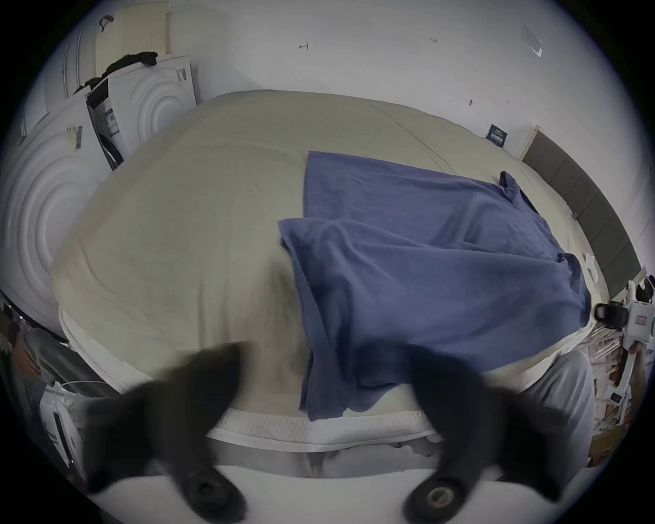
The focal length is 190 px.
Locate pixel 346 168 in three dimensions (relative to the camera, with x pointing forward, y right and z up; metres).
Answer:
(0.259, 0.027, 0.137)

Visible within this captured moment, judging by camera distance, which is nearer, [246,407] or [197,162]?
[246,407]

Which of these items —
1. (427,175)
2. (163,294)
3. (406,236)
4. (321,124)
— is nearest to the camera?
(163,294)

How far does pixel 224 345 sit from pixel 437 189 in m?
0.34

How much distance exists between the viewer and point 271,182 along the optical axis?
0.23m

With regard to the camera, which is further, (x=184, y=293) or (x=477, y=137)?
(x=477, y=137)

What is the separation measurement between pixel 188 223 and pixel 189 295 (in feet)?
0.31

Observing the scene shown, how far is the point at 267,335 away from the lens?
13.6cm

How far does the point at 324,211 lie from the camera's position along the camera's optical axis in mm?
208

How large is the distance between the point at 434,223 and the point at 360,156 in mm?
162

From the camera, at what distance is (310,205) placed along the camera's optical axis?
0.696 ft

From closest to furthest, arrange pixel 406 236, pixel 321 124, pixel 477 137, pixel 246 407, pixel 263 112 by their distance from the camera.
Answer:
pixel 246 407 < pixel 406 236 < pixel 321 124 < pixel 263 112 < pixel 477 137

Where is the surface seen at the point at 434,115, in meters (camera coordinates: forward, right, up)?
(0.792, 0.615, 0.851)

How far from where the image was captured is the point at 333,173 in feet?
0.81

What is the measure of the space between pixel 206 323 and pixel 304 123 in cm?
43.8

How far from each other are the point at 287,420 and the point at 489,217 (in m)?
0.36

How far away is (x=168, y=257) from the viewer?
0.16 m

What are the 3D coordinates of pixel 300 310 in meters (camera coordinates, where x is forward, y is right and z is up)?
(0.149, -0.022, -0.038)

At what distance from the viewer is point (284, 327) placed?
14.1cm

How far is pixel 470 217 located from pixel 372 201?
0.488ft

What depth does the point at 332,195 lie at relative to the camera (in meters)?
0.22

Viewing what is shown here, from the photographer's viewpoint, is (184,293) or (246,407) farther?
(184,293)

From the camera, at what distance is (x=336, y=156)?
27.6 centimetres
